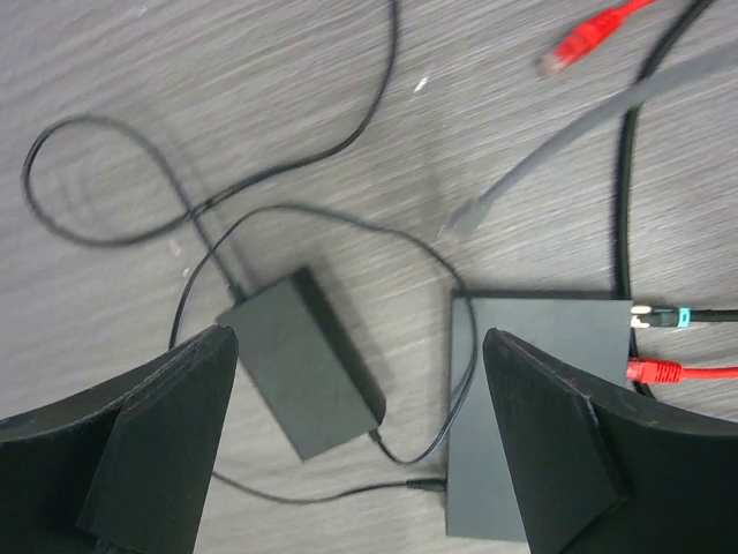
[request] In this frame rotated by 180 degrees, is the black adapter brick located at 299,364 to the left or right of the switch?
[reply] right
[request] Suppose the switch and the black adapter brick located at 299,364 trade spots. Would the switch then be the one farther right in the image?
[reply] no
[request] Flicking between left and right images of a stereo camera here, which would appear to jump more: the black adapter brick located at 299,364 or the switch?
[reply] the switch
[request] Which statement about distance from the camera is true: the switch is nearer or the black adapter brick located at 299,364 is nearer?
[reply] the switch is nearer
